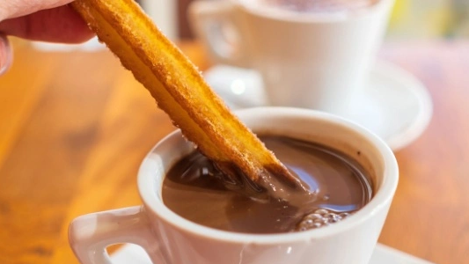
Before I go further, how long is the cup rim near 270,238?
Roughly 8.4 centimetres at its longest.
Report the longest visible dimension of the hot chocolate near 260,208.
I'd say 7.1 centimetres.
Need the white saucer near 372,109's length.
12.7 centimetres, roughly.
